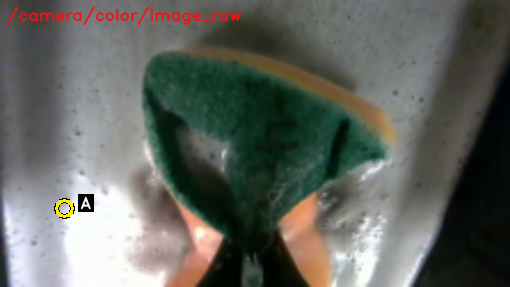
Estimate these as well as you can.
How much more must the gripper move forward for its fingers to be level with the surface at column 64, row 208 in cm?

1.0

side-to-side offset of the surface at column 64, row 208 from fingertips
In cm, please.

left: 7.6

